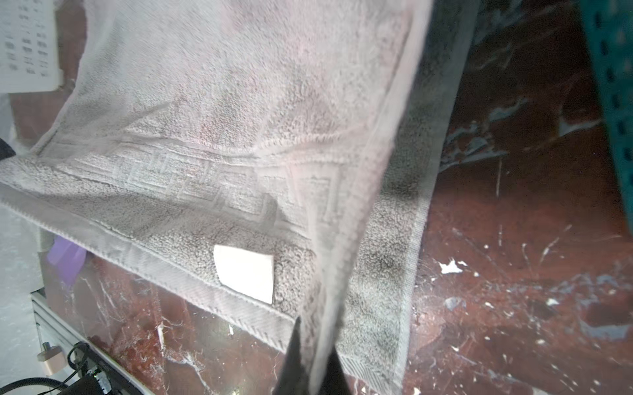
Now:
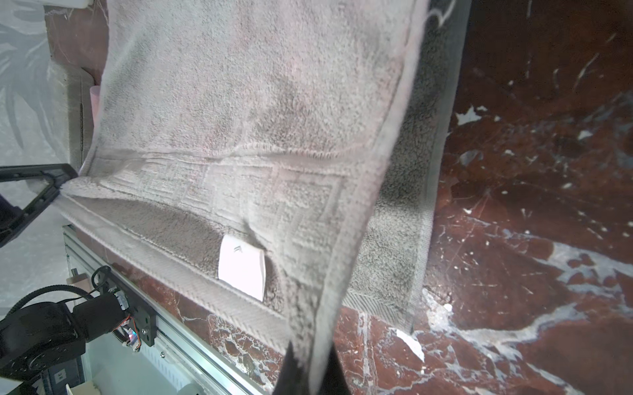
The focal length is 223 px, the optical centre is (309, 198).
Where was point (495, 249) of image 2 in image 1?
[482, 386]
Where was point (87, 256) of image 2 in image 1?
[61, 328]
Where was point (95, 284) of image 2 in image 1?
[71, 362]
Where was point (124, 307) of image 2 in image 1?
[106, 391]
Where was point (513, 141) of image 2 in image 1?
[491, 295]
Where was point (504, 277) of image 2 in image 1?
out of view
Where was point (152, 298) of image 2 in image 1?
[138, 381]
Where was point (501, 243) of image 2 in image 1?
[487, 381]
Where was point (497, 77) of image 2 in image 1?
[474, 239]
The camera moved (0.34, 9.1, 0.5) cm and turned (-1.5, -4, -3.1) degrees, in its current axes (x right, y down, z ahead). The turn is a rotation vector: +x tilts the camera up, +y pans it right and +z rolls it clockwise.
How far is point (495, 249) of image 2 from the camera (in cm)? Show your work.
In image 1: (482, 386)
Lens distortion: small, but non-square pixels can throw off triangulation
Estimated depth ≈ 14.0 cm
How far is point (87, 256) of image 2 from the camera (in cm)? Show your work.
In image 1: (61, 328)
Lens distortion: small, but non-square pixels can throw off triangulation
Estimated depth ≈ 50.9 cm
